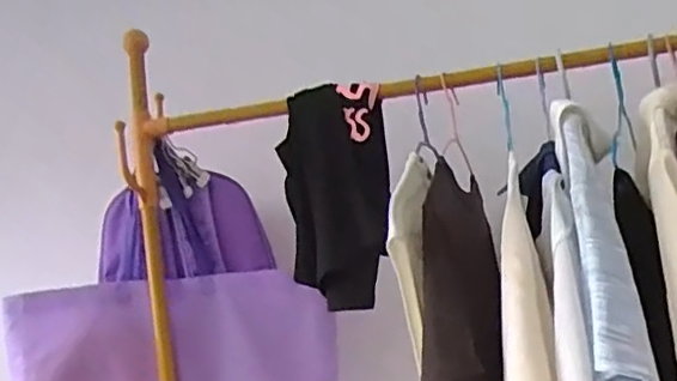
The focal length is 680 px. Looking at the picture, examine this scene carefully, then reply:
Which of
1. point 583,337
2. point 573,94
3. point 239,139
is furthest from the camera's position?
point 239,139

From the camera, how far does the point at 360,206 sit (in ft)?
2.846

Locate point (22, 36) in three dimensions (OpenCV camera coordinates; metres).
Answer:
(-0.326, -0.159, 0.705)

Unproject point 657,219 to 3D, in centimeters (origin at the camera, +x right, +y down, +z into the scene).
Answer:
(30.6, 2.8, 65.7)

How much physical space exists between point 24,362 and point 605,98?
2.732ft

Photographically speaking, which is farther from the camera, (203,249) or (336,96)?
(203,249)

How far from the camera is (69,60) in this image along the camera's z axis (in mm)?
838

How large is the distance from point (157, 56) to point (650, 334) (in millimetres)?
752

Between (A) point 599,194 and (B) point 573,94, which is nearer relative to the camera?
(A) point 599,194

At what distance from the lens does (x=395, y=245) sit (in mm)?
661

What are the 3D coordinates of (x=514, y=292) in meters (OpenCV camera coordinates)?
(0.168, 0.097, 0.651)

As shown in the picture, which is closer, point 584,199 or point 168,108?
point 584,199

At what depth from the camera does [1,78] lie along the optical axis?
649 mm

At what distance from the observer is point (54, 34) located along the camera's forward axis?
788mm

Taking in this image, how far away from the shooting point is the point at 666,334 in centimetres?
62.3

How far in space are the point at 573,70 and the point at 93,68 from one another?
24.25 inches

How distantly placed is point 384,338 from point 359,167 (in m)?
0.239

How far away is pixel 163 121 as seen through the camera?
972 millimetres

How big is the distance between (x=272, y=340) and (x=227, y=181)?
0.812 ft

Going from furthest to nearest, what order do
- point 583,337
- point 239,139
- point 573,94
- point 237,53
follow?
1. point 237,53
2. point 239,139
3. point 573,94
4. point 583,337

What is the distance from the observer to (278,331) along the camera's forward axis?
91.5cm

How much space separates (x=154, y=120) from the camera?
96.2 centimetres

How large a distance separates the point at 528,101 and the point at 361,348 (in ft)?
1.288
